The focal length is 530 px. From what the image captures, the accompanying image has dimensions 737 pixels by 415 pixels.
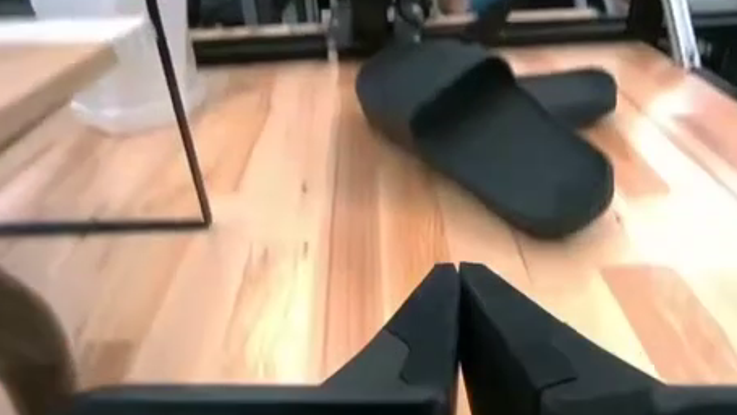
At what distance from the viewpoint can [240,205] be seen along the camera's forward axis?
16.15 inches

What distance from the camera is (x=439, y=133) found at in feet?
1.272

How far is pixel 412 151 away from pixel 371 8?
31.8cm

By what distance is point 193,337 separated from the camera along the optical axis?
0.298 metres

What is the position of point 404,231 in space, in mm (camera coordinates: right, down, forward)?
(25, 16, 364)

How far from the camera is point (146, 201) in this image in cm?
42.6

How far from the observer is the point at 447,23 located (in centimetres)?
73.1

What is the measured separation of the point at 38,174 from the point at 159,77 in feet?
0.446

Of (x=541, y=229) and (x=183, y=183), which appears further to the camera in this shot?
(x=183, y=183)

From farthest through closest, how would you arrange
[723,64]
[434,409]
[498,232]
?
[723,64] → [498,232] → [434,409]

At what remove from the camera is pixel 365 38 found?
2.222 ft

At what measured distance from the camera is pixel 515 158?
0.359 metres

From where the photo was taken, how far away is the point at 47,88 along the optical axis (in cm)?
21.7

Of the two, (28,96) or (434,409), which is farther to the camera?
(28,96)

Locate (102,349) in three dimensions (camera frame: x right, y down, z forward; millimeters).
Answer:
(-143, 77, 297)

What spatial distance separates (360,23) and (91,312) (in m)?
0.481

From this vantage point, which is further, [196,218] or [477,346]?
[196,218]

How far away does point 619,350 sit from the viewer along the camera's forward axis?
0.855 ft

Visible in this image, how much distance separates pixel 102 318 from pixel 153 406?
0.319 m

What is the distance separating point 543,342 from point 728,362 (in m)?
0.246

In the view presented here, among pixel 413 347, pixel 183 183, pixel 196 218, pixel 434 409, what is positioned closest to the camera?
pixel 434 409

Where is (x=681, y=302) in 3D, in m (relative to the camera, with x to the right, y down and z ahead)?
(0.178, 0.054, 0.284)

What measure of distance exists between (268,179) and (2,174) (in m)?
0.244
